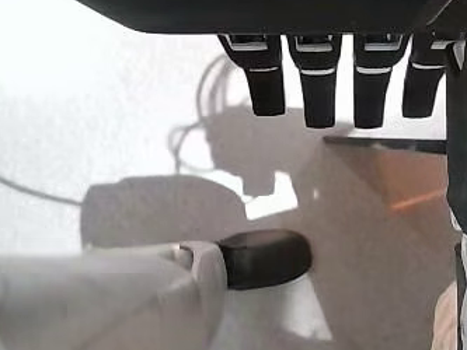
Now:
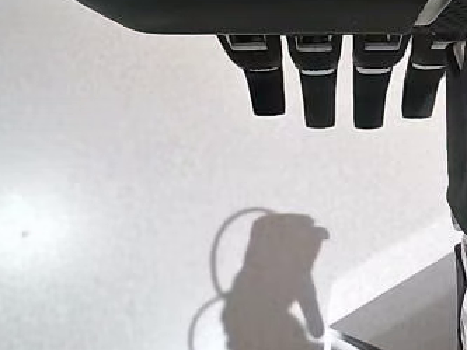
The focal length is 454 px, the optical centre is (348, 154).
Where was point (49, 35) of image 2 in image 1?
out of view
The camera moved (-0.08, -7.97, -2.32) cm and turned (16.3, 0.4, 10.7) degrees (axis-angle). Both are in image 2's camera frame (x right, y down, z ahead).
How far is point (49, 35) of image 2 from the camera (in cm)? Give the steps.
In image 1: out of view, so can't triangulate
Estimated depth ≈ 68.6 cm
